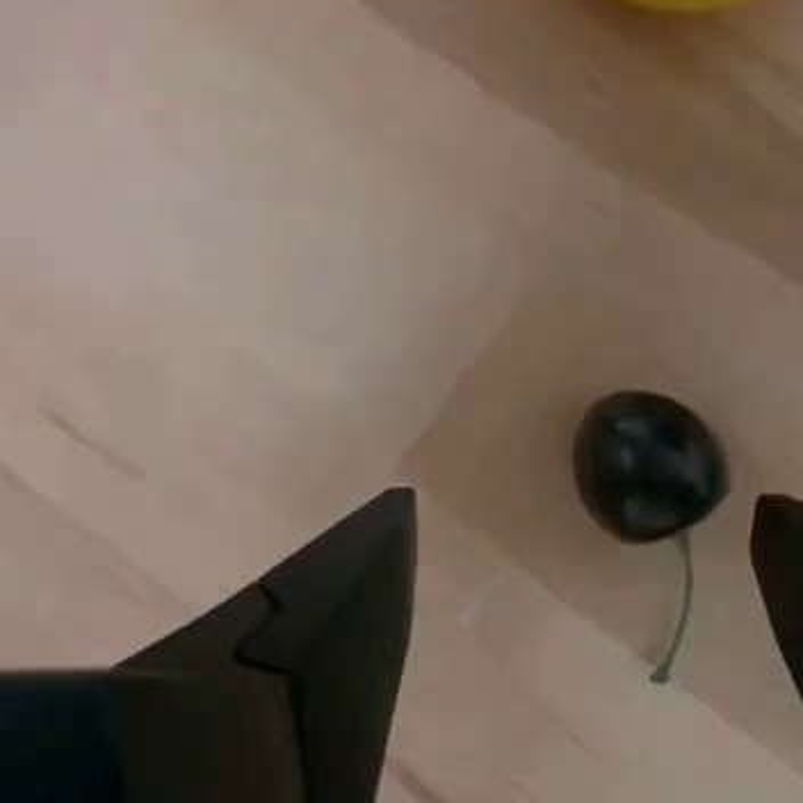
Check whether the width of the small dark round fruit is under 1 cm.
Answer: no
